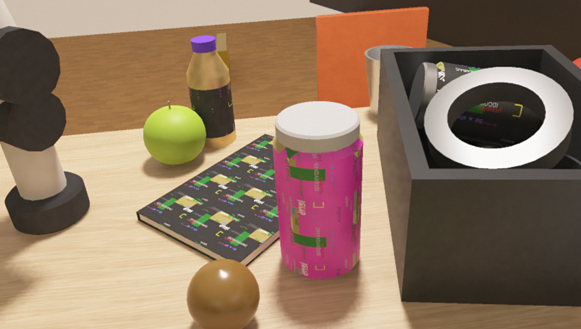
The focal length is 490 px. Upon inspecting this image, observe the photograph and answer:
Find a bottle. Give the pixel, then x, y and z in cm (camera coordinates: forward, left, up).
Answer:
(211,92), at (61.7, 9.9, 9.0)

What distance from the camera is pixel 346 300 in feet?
1.351

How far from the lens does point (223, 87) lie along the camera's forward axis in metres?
0.623

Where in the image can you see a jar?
(318, 188)

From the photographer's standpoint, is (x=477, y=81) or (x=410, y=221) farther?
(x=477, y=81)

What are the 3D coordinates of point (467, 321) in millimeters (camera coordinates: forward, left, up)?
(386, -139, -123)

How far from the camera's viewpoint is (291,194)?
0.392 m

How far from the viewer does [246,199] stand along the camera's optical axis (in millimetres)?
527

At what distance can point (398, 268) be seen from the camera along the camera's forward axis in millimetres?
425

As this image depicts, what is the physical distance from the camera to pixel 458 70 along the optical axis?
1.769ft

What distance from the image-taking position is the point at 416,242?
375 millimetres

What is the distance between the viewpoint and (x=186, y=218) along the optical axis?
0.503 meters

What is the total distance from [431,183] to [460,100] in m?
0.128

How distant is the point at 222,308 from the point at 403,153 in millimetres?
184

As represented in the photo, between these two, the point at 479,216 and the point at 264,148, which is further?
the point at 264,148

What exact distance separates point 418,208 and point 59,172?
0.369 metres

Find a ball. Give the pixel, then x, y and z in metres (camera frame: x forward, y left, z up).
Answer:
(223,295), at (0.357, 0.049, -0.095)

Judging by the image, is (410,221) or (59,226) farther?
(59,226)

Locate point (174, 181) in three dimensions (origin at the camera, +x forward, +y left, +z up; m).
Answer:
(0.588, 0.139, -0.021)

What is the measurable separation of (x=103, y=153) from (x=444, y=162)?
455 millimetres
